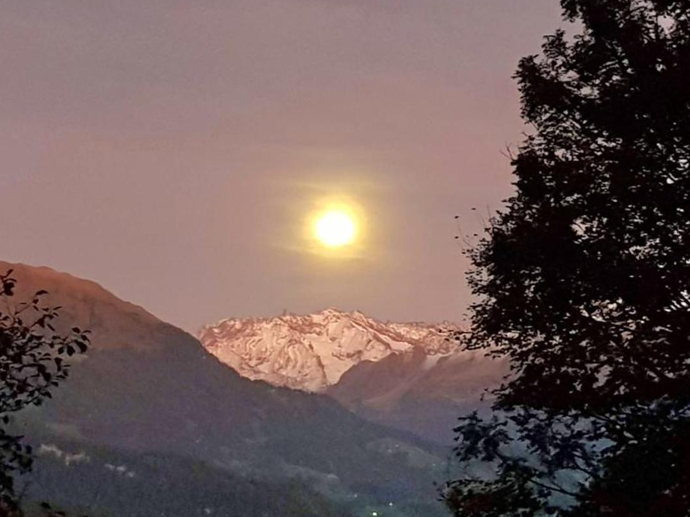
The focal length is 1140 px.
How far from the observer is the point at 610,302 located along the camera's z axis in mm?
17735

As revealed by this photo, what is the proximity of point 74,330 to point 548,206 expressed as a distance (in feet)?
26.3

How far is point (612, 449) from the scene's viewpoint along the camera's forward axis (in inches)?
681

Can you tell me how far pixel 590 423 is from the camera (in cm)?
1775

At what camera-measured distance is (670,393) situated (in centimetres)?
1587

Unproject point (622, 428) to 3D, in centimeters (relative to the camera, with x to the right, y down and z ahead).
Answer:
(416, 255, 1684)

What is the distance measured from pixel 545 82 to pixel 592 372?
5.62 meters

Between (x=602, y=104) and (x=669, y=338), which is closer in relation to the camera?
(x=669, y=338)

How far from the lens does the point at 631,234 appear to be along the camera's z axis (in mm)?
17729

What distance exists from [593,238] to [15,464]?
9.61 meters

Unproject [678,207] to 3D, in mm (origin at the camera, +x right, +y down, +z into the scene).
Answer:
(5066, -773, 17017)

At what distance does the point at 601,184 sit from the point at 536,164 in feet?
4.28

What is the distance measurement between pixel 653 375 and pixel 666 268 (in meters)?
1.60

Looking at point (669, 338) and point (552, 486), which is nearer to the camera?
point (669, 338)

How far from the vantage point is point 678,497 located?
1416 cm

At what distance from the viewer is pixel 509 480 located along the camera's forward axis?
18.7m

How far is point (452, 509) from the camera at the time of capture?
18.8m

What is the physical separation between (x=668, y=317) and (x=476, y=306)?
4.04 metres

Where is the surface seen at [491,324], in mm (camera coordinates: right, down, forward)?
(2408, 1079, 18520)

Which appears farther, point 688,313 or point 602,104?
point 602,104

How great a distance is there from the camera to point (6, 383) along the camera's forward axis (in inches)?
669
